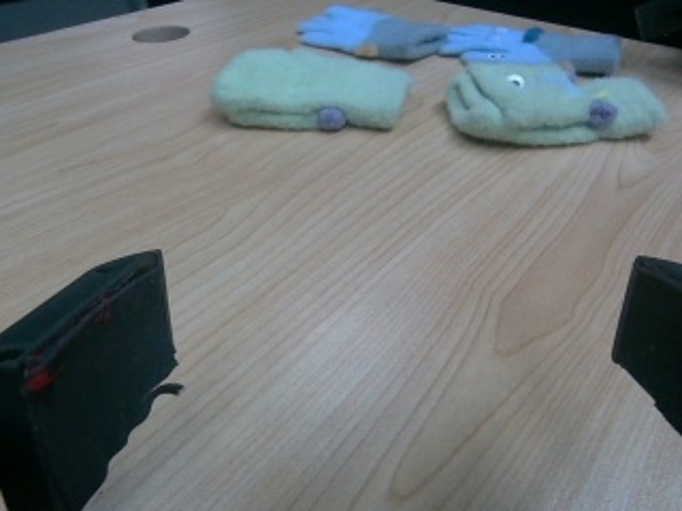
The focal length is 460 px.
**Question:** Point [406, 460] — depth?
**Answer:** approx. 4.9 in

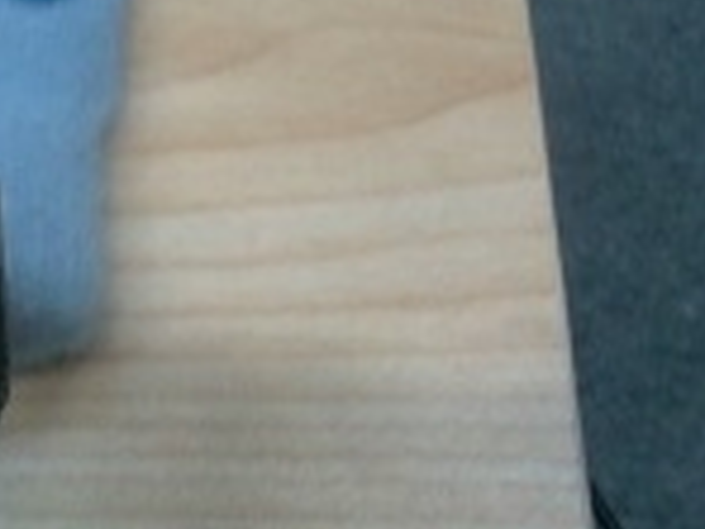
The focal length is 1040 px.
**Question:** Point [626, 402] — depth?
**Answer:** approx. 40.7 in

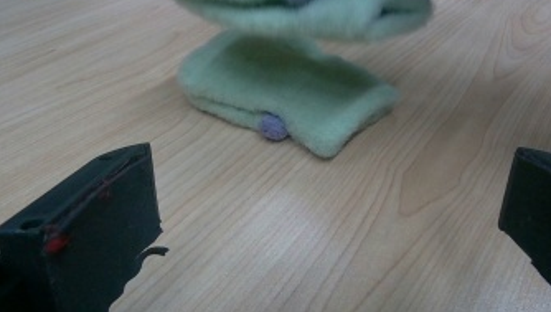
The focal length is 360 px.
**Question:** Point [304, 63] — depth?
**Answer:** approx. 7.9 in

